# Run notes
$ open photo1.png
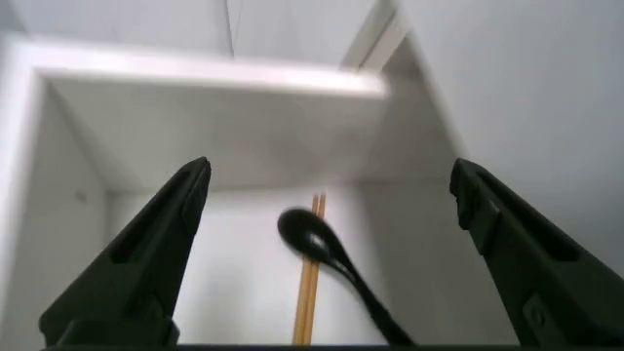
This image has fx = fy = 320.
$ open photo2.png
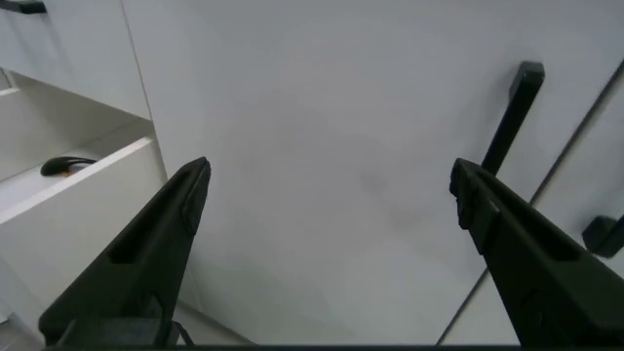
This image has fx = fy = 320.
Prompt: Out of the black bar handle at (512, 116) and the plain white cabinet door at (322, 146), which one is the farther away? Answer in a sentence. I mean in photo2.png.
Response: For the black bar handle at (512, 116) versus the plain white cabinet door at (322, 146), the deeper object is the plain white cabinet door.

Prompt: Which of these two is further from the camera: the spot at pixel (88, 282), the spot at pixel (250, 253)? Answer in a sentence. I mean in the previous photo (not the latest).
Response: Between the spot at pixel (88, 282) and the spot at pixel (250, 253), the greater distance from the camera belongs to the spot at pixel (250, 253).

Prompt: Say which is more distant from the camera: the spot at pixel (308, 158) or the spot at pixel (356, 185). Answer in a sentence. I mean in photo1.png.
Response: Out of the spot at pixel (308, 158) and the spot at pixel (356, 185), the one further from the camera is the spot at pixel (356, 185).

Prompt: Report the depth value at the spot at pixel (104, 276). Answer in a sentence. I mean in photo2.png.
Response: The spot at pixel (104, 276) lies at roughly 2.7 inches from the camera.

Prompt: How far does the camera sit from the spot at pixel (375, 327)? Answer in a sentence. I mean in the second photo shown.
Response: From where the picture was taken, the spot at pixel (375, 327) is about 15.8 inches away.

